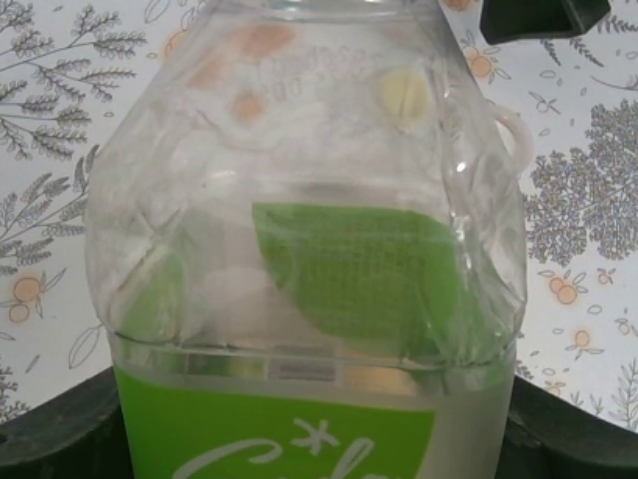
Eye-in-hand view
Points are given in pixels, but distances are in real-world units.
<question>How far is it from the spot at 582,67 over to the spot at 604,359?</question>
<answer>16.7 cm or so.</answer>
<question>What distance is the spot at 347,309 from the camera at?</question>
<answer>Approximately 7.5 cm.</answer>
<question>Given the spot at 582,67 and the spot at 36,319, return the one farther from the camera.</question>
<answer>The spot at 582,67, by depth.</answer>
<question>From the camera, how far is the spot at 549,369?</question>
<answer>About 31.6 cm.</answer>
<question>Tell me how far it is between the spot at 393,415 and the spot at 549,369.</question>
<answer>27.1 cm or so.</answer>
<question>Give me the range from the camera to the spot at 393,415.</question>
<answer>7.3 cm or so.</answer>
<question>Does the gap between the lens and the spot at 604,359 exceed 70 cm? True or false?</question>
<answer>false</answer>
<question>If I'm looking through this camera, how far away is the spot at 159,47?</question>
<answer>30.7 cm or so.</answer>
